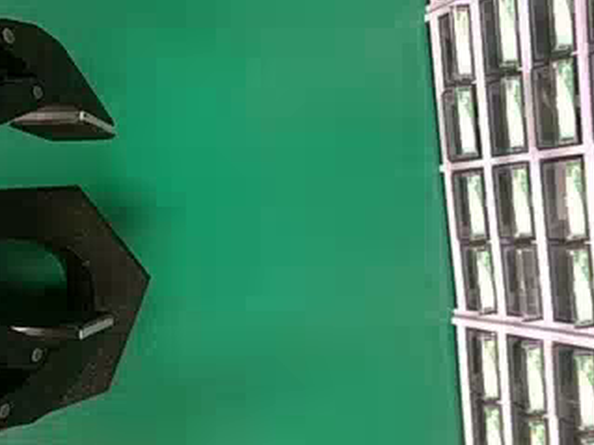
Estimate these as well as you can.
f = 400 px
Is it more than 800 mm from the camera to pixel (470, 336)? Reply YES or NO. NO
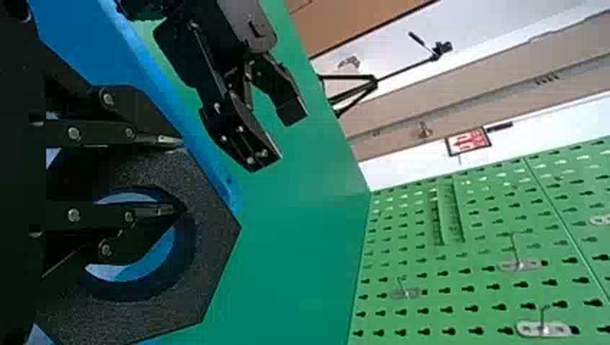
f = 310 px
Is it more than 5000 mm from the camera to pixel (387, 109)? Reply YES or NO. NO
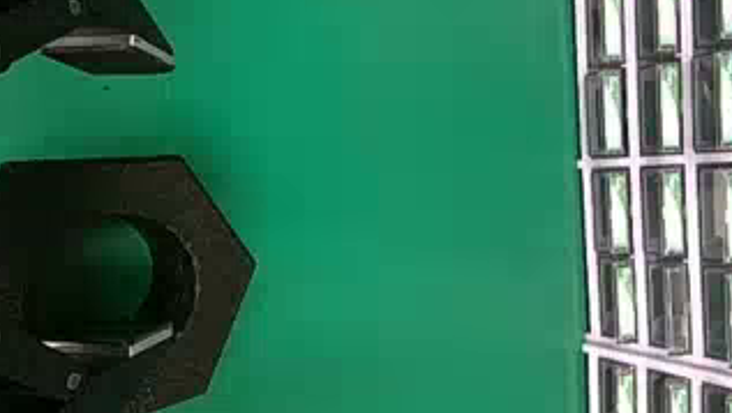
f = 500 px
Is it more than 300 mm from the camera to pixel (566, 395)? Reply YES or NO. YES
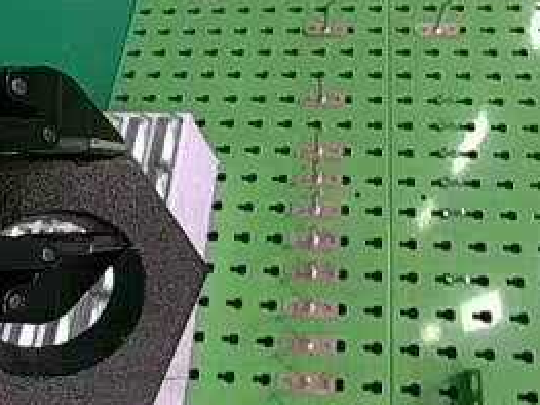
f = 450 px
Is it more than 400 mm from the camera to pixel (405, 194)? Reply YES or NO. YES
